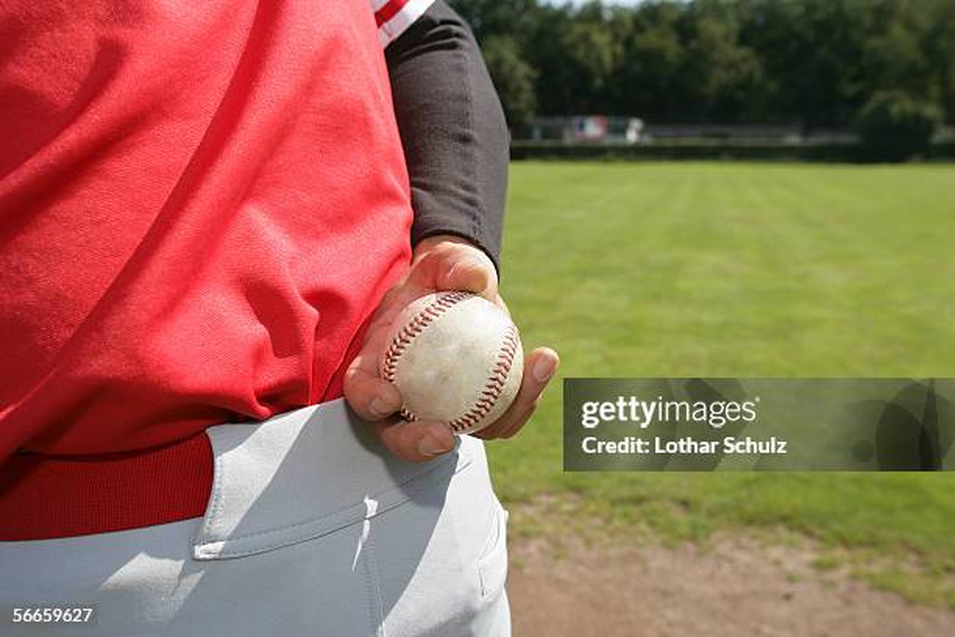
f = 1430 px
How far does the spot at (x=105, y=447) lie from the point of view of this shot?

About 645 mm from the camera.

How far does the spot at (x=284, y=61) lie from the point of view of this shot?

About 678 mm from the camera.

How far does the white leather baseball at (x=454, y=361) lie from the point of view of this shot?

About 761 mm from the camera.

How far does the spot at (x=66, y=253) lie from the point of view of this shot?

About 626 mm from the camera.

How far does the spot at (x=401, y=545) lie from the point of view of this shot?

About 680 mm from the camera.

